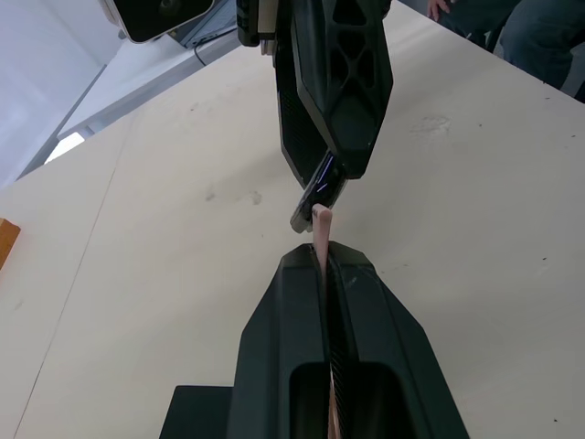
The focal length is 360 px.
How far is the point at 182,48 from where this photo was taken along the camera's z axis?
34.75 inches

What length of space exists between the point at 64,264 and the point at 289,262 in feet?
1.21

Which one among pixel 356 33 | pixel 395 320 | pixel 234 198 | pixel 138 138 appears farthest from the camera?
pixel 138 138

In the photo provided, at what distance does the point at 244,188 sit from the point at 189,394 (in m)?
0.17

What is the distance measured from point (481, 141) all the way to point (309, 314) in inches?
7.92

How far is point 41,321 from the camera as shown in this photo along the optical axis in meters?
0.32

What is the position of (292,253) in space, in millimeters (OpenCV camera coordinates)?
(0, 8, 86)

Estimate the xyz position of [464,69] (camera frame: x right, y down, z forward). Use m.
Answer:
(0.134, -0.117, 0.274)

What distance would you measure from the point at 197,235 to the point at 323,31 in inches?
8.49

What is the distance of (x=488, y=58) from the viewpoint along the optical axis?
0.886 feet

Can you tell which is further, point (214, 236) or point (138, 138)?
point (138, 138)

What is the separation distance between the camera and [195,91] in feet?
1.78

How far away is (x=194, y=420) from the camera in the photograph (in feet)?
0.57

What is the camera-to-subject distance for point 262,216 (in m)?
0.27

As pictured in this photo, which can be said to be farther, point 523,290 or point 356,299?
point 523,290

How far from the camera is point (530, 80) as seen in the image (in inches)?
9.24

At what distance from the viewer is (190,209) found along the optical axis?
0.32 m

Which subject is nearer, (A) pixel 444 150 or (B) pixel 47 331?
(A) pixel 444 150

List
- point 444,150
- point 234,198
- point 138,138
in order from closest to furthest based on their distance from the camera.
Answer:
point 444,150, point 234,198, point 138,138

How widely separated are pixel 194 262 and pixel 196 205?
0.07 metres

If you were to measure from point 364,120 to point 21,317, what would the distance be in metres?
0.38

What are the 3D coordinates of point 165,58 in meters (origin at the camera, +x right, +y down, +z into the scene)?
(-0.316, -0.409, 0.898)

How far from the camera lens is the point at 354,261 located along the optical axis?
0.08 m
